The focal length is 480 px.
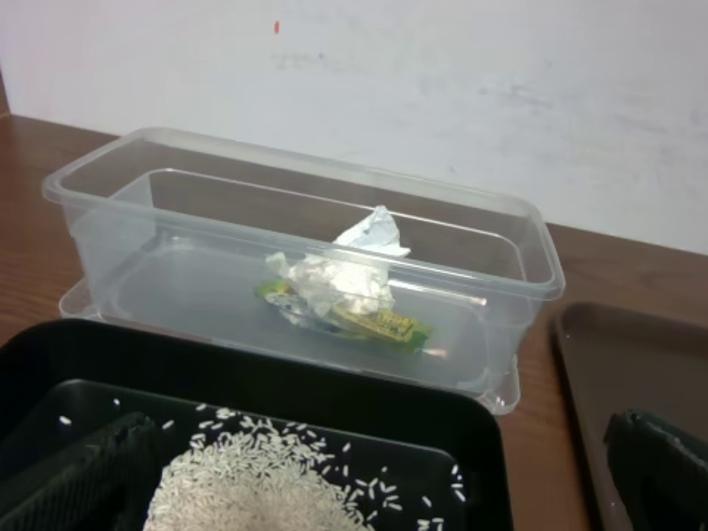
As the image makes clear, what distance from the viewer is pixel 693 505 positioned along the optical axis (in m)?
0.07

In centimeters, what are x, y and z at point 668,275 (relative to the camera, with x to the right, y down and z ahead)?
(36.2, 1.1, 52.8)

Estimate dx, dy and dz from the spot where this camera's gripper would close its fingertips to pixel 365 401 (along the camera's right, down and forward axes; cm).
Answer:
(0.2, 4.7, 18.8)

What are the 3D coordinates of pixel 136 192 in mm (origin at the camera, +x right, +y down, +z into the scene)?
(-168, -57, 381)

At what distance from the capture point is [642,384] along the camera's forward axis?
1.186 ft

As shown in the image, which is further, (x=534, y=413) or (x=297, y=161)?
(x=297, y=161)

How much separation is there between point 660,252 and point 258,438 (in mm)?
539

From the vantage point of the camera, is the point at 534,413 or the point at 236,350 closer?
the point at 236,350

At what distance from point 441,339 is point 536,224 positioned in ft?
0.38

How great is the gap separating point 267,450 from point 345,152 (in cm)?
41.7

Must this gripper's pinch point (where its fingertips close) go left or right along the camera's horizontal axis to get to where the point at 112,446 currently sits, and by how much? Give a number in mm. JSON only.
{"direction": "left", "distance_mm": 47}

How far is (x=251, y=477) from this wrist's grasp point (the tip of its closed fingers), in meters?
0.19

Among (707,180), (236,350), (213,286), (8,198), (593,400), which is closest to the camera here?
(236,350)

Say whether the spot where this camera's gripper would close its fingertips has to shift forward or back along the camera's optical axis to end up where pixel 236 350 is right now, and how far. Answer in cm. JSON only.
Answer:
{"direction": "forward", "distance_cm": 18.5}

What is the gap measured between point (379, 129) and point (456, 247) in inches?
9.71

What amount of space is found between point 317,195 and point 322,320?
0.433 ft

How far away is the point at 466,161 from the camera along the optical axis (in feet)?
1.92

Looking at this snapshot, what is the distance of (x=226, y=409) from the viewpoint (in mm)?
293

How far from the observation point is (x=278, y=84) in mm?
579

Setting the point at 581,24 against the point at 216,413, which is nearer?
the point at 216,413

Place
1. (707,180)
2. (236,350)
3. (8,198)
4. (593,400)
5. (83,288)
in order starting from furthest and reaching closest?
(707,180) → (8,198) → (83,288) → (593,400) → (236,350)

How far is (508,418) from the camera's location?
31.9 centimetres

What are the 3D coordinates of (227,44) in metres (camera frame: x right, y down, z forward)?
(-0.146, -0.257, 0.566)

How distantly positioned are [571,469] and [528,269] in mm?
130

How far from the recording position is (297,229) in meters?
0.42

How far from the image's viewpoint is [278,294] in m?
0.30

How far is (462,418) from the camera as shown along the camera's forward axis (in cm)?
27.5
